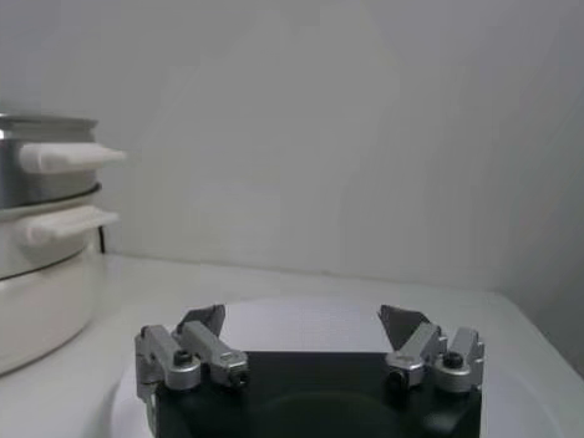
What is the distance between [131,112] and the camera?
638mm

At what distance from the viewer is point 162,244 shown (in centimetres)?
66.3

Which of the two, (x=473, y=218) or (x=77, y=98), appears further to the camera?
(x=77, y=98)

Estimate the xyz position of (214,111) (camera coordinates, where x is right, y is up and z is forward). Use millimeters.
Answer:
(-117, 162, 611)

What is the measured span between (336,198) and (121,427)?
0.41 m

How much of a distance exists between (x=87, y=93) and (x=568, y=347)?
32.52 inches

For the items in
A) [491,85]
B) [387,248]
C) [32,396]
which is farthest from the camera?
[387,248]

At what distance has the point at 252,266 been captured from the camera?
0.64m

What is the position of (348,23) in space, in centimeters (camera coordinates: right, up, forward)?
(7.5, 26.3, 54.4)

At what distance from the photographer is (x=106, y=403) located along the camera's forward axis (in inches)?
12.36

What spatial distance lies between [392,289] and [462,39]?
1.130ft

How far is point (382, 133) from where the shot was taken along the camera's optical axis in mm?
566

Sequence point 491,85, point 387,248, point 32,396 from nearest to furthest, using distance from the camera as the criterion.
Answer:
point 32,396 → point 491,85 → point 387,248

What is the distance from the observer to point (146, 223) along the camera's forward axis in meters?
0.66

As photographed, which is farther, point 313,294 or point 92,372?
point 313,294

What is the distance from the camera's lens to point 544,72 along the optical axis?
20.28 inches

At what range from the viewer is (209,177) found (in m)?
0.62

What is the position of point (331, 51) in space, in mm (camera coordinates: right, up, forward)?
(54, 228, 555)

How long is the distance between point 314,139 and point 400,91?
13.3 cm

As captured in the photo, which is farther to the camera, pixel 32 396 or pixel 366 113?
pixel 366 113

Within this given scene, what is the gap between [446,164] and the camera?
56.0cm

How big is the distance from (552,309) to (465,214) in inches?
7.30

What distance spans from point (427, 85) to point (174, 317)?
435 mm
